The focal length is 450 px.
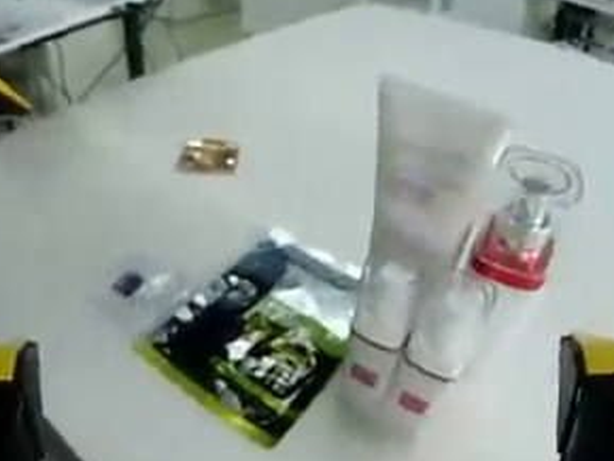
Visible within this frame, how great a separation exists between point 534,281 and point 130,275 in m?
0.290

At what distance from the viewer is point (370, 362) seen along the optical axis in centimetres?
21.6

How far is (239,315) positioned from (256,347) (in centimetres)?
3.1

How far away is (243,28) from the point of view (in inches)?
126.11

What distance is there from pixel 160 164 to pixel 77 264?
6.50 inches

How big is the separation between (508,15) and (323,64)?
5.969ft

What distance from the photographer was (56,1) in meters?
0.589

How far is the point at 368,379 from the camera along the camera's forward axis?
0.224 metres

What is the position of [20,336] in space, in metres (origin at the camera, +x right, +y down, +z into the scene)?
(-0.210, 0.089, 0.282)

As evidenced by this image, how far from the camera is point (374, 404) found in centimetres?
23.1

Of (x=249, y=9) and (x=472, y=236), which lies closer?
(x=472, y=236)

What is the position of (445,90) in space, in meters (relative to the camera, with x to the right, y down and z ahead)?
(0.218, -0.213, 0.657)

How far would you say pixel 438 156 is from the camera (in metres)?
0.185

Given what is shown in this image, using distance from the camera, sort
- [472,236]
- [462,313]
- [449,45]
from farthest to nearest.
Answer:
[449,45]
[472,236]
[462,313]

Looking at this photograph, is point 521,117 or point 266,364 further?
point 521,117

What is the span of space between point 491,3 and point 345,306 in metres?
2.280

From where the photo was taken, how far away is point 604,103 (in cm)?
66.2

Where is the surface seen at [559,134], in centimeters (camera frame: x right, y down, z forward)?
(36.0, -12.1, 55.8)

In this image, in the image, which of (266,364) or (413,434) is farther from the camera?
(266,364)

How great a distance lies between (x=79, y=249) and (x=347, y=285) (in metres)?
0.229

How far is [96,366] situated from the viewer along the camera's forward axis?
27.4 centimetres

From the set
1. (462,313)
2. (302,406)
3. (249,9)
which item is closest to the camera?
(462,313)

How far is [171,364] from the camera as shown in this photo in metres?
0.283
